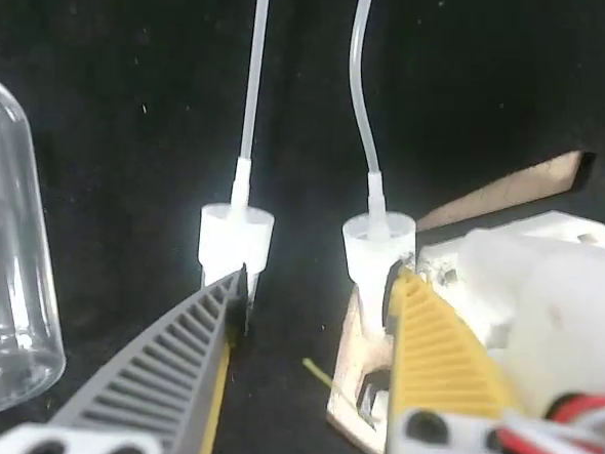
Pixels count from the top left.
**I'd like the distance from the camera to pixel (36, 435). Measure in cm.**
7.1

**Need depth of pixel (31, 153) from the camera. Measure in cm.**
16.6

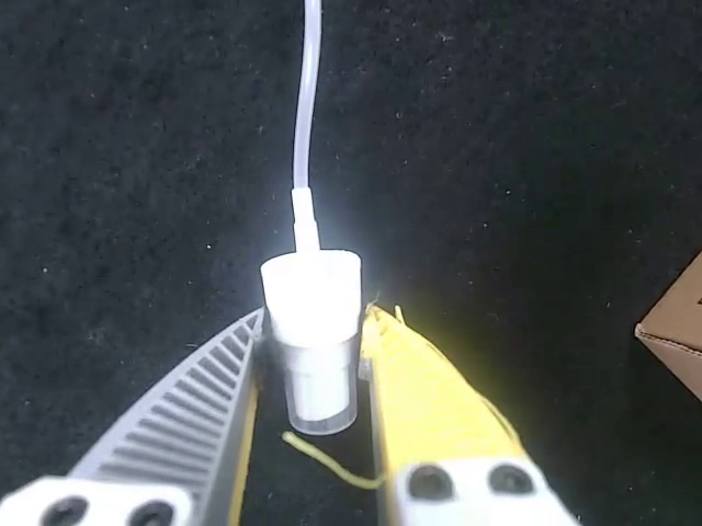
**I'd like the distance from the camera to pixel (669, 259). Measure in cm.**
16.3

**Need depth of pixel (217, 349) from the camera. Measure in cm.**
11.1

